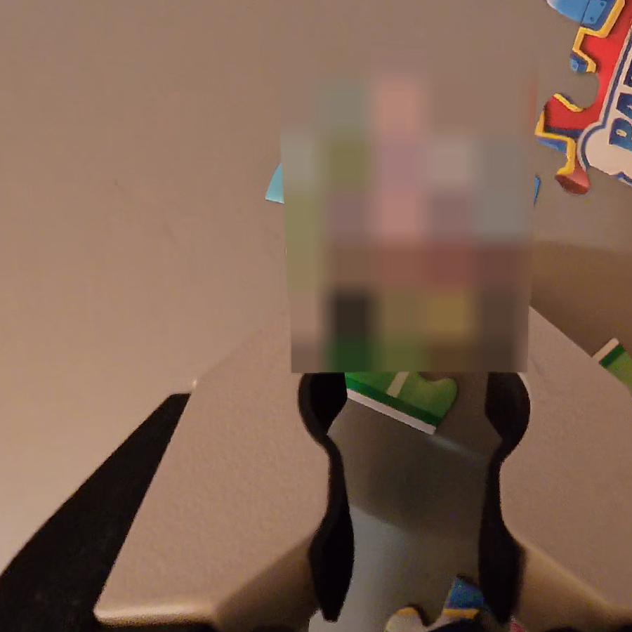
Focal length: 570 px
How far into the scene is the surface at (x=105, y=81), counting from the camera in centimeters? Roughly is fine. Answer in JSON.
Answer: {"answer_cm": 17}
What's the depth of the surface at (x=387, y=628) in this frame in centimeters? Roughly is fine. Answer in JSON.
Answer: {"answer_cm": 14}
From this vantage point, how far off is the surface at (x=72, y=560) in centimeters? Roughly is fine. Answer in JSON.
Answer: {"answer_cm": 7}
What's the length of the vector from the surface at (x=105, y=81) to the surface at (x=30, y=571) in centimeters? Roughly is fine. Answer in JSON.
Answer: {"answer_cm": 13}
